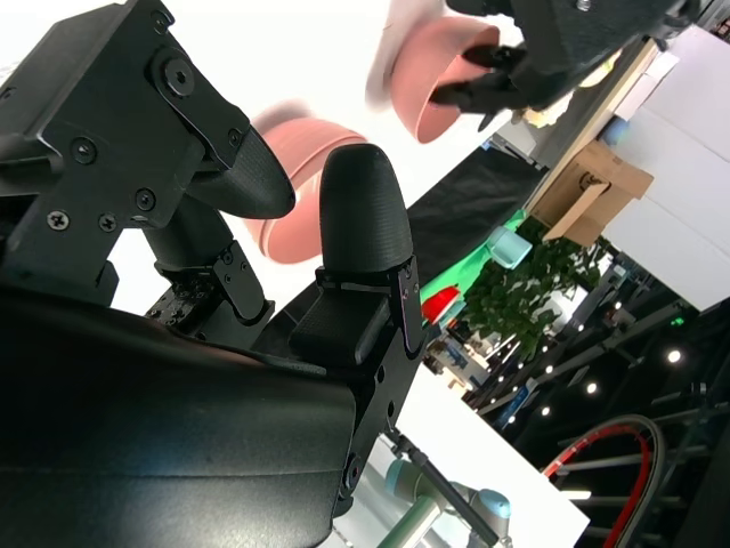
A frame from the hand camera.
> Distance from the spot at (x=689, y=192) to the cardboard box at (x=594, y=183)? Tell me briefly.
roughly 0.45 meters
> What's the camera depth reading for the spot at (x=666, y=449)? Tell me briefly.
3.12 meters.
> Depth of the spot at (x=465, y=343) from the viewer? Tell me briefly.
It's roughly 4.97 meters from the lens.
